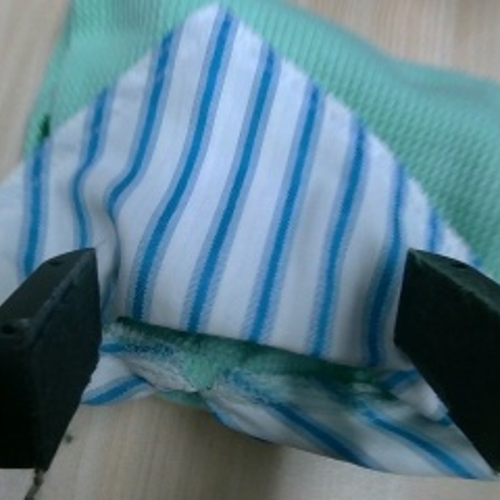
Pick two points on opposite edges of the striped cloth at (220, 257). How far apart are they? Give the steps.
Actual size ≈ 12.2 cm
Endpoints: (73, 120), (452, 474)
Size in the image = √((452 − 73)² + (474 − 120)²) = 519 px
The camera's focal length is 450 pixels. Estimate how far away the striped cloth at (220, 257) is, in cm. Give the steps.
Distance from the camera = focal length × actual size ÷ size in the image = 450 × 12.2 ÷ 519 = 10.6 cm
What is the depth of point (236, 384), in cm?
10.1
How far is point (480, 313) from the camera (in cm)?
7.3
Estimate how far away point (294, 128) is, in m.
0.110
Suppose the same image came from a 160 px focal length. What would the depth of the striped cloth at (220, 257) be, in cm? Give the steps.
Distance from the camera = focal length × actual size ÷ size in the image = 160 × 12.2 ÷ 519 = 3.8 cm
